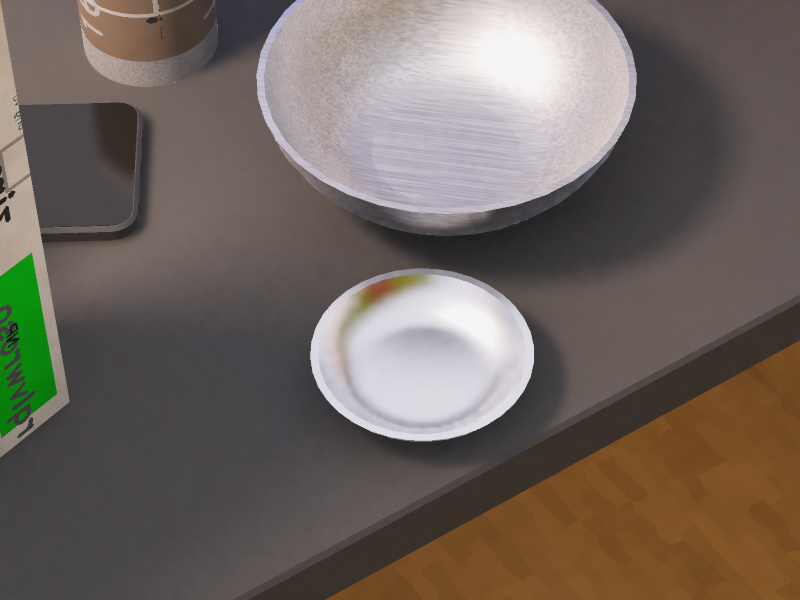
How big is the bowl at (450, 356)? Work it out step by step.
Actual span ≈ 8.4 cm
Edges: (311, 350), (533, 360)
Span in the image = √((533 - 311)² + (360 - 350)²) = 222 px
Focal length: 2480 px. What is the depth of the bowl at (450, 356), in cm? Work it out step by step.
Depth = focal length × actual span / span in the image = 2480 × 8.4 / 222 = 93.8 cm
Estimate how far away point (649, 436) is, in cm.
176.7
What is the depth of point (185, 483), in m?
0.93
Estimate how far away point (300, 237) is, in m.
1.01
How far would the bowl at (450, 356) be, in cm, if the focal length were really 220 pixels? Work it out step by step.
Depth = focal length × actual span / span in the image = 220 × 8.4 / 222 = 8.3 cm
